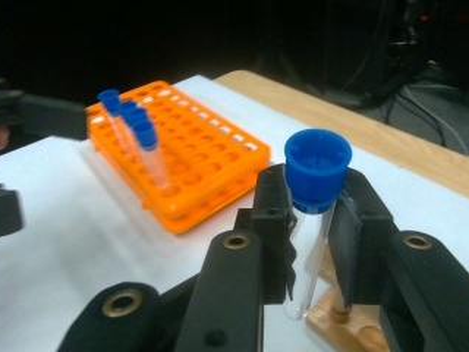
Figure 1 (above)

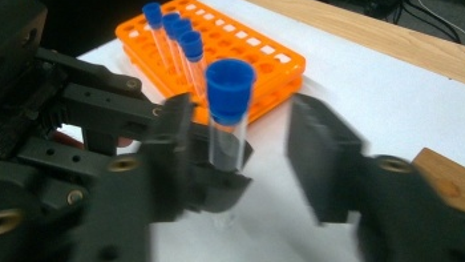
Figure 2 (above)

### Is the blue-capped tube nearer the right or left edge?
Left.

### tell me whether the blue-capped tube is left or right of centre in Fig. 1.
Left.

